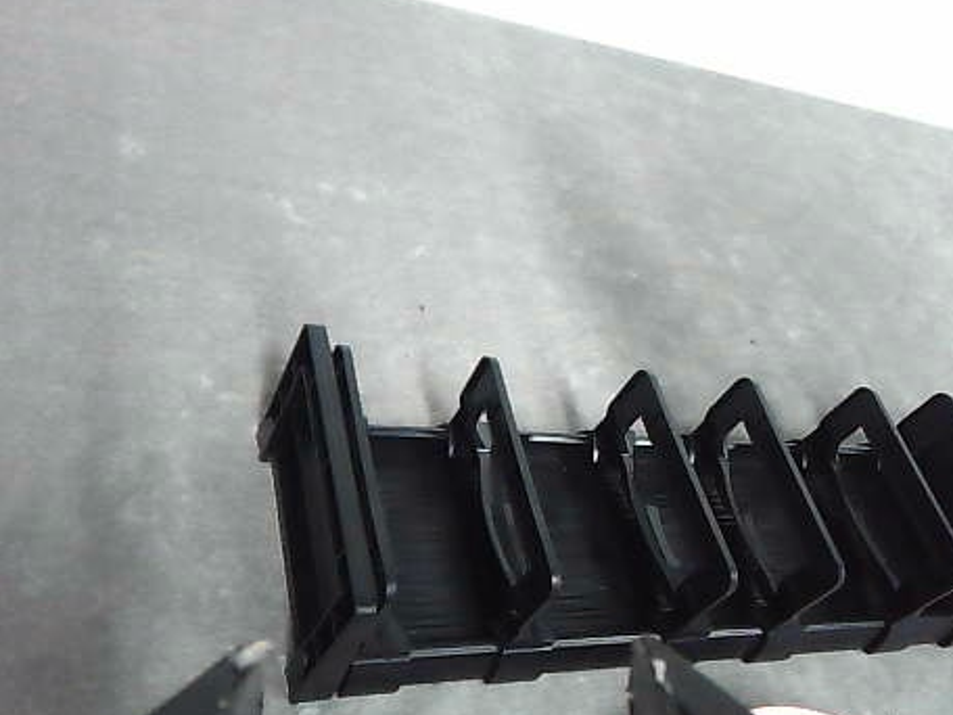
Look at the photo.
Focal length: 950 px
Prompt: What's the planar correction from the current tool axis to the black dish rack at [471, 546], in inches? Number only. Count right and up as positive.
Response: [0.3, -4.8]

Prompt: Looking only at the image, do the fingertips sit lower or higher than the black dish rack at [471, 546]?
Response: lower

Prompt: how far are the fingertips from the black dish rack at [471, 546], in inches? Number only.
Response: 11.8

